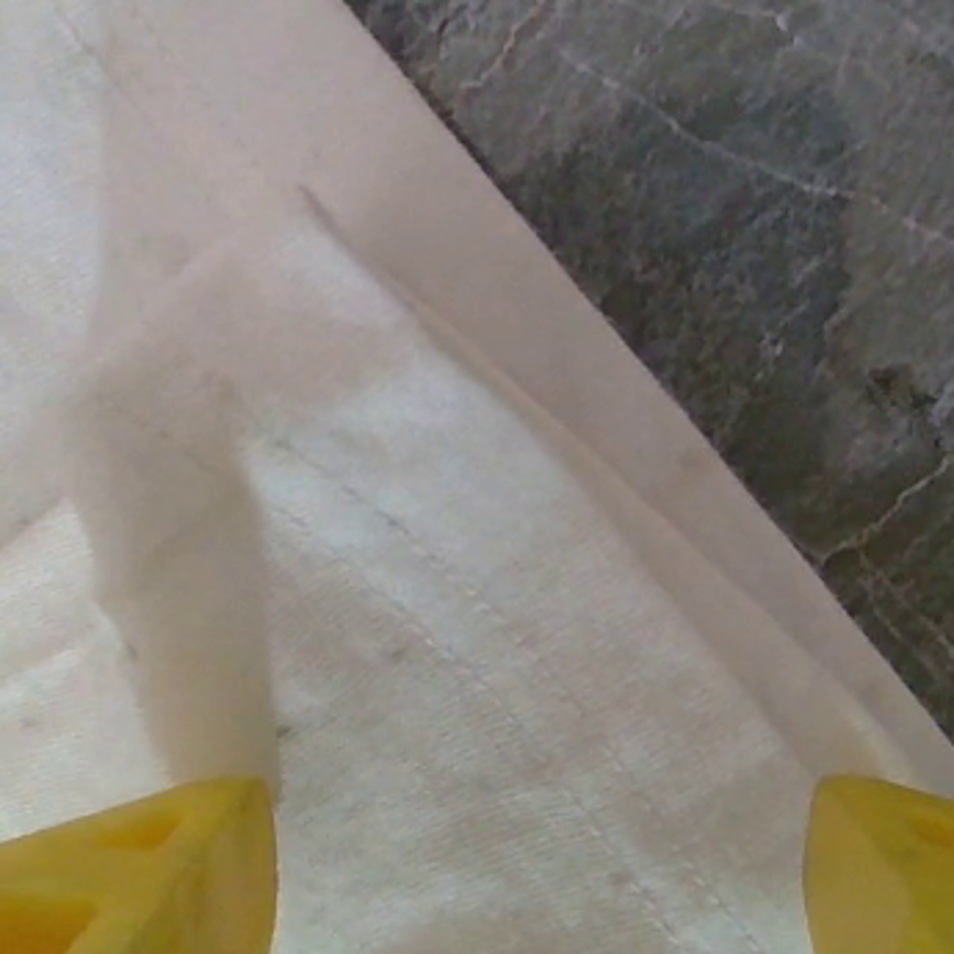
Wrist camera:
Q1. How far left/right must the TCP travel to sit in line with the cloth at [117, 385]?
A1. 4.1 cm left

Q2. Robot, how far forward along the gripper's axis is the cloth from your fingertips?
A2. Approximately 2.7 cm

